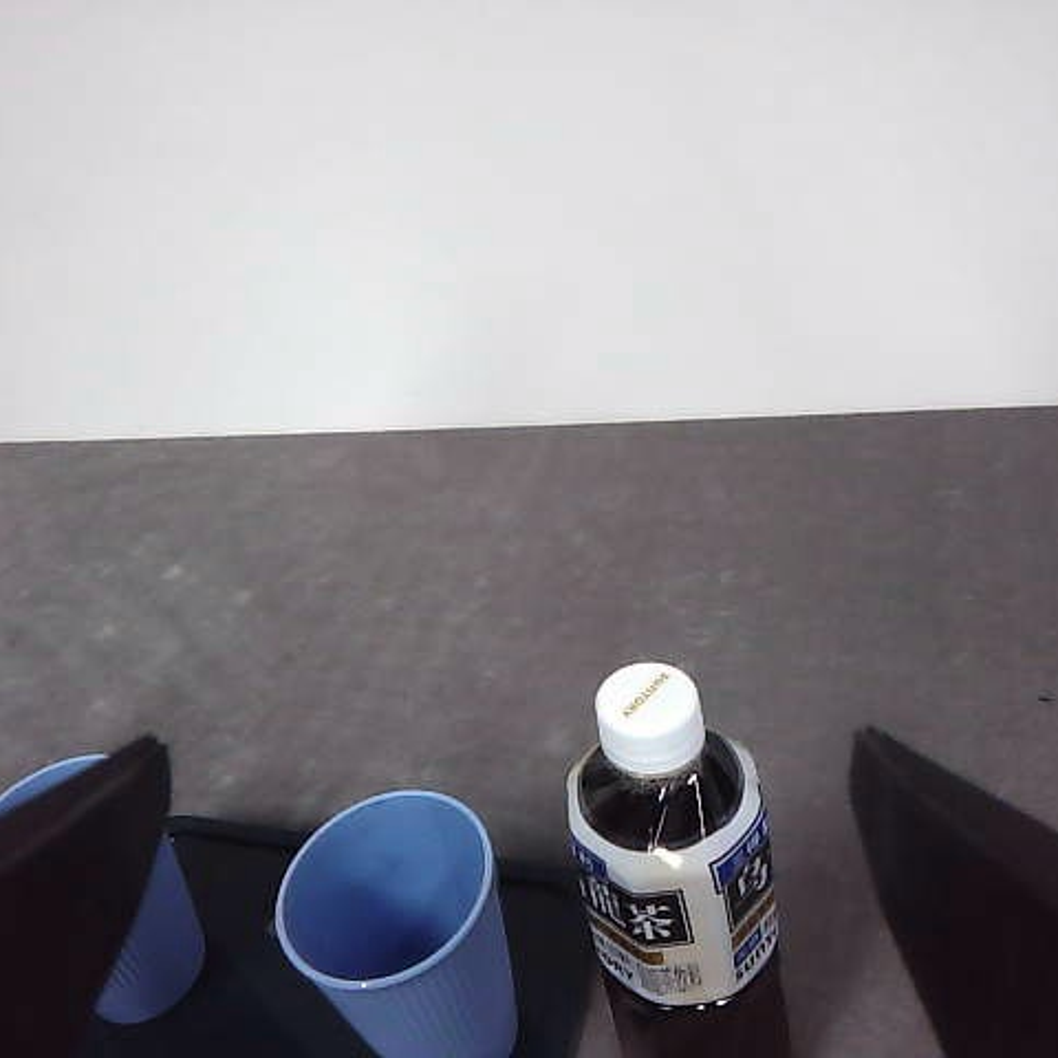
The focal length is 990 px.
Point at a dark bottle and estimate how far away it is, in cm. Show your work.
Pixel: (668, 871)
Opposite edges: (580, 872), (773, 853)
Size in the image = √((773 - 580)² + (872 - 853)²) = 194 px
Real size ≈ 5.9 cm
Depth = focal length × real size / size in the image = 990 × 5.9 / 194 = 30.1 cm
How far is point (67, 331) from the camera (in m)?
0.891
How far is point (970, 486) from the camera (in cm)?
65.4
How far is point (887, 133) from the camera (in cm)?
63.5
